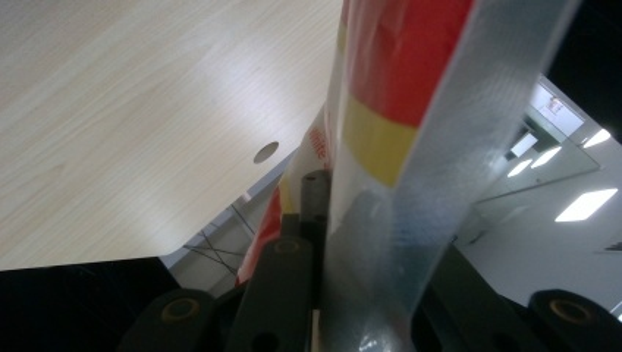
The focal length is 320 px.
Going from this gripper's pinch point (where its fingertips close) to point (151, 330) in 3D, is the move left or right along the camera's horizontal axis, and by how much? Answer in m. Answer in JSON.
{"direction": "left", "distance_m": 0.037}

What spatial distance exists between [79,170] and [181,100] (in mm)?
102

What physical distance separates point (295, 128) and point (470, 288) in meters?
0.464

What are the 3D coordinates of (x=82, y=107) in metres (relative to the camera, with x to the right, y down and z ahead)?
(-0.158, -0.047, 0.219)

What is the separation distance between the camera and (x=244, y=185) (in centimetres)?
56.8

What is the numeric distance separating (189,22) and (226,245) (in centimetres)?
158.6

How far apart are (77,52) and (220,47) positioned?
0.103 metres

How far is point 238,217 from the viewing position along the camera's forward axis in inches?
68.15

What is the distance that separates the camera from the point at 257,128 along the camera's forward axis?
0.423m

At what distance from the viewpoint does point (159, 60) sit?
0.756 ft

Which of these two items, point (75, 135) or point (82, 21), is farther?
point (75, 135)

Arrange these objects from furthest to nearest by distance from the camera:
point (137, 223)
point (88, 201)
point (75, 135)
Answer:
point (137, 223)
point (88, 201)
point (75, 135)

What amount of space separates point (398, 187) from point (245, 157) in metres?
0.431

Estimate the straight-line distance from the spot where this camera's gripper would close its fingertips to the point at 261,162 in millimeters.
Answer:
432

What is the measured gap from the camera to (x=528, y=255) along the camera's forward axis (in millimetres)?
2755

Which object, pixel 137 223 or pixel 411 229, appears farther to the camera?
pixel 137 223

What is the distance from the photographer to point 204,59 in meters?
0.260

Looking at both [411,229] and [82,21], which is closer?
[411,229]

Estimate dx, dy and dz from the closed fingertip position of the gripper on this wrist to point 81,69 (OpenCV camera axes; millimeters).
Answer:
(-151, -73, 84)

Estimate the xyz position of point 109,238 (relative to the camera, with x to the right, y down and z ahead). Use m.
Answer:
(-0.250, 0.078, 0.394)

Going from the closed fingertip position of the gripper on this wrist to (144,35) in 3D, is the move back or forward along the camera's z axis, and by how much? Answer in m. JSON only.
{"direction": "forward", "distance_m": 0.095}

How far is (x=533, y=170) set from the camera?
3.354 metres

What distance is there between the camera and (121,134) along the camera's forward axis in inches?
10.40

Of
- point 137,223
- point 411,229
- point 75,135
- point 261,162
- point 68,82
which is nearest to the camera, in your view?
point 411,229

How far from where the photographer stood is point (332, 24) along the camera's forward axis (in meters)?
0.343

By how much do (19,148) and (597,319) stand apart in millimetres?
294

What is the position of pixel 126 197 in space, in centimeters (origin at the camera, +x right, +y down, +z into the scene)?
(-20.0, 2.3, 34.6)
